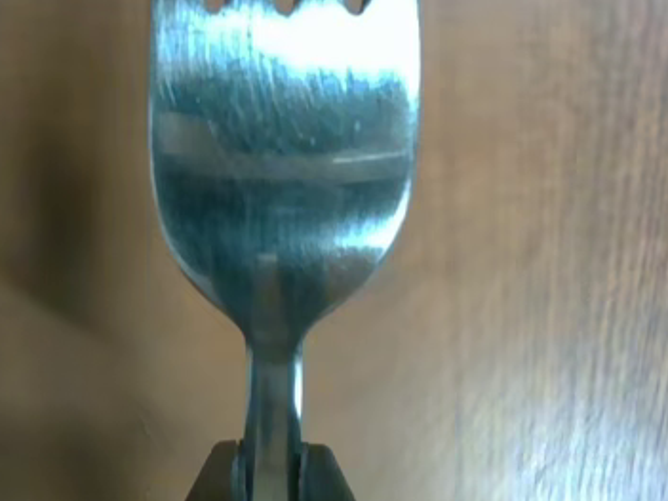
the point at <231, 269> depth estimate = 79mm.
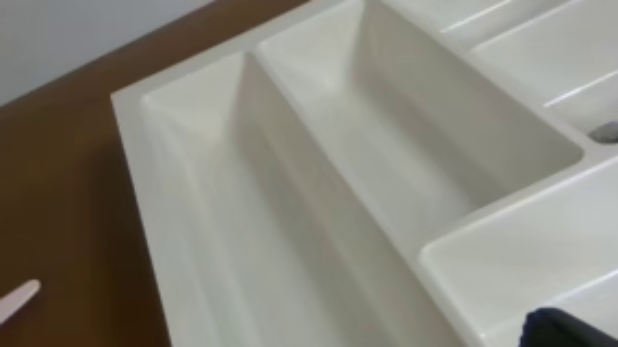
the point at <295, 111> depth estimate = 370mm.
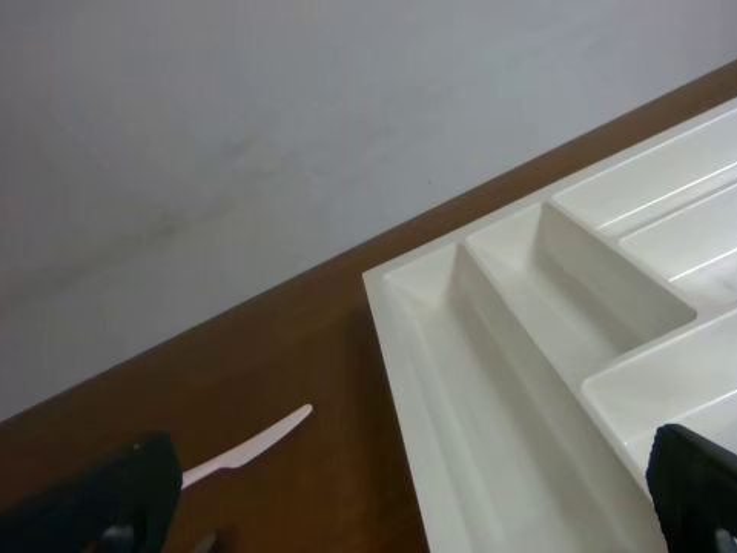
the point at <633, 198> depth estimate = 420mm.
